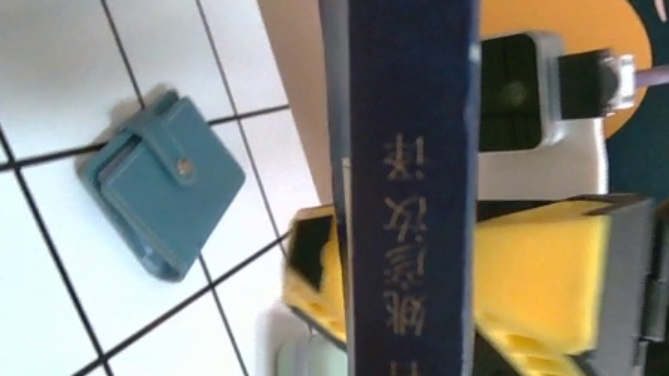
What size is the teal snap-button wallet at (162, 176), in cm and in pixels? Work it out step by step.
Real span ≈ 8.1 cm
Endpoints: (121, 122), (208, 238)
Apparent span = √((208 - 121)² + (238 - 122)²) = 145 px
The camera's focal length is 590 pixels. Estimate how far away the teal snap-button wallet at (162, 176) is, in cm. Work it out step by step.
Depth = focal length × real span / apparent span = 590 × 8.1 / 145 = 33.0 cm
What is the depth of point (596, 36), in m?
0.529
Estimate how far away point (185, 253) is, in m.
0.337
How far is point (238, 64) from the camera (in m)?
0.464
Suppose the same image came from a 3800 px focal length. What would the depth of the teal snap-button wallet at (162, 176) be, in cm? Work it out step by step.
Depth = focal length × real span / apparent span = 3800 × 8.1 / 145 = 212.3 cm
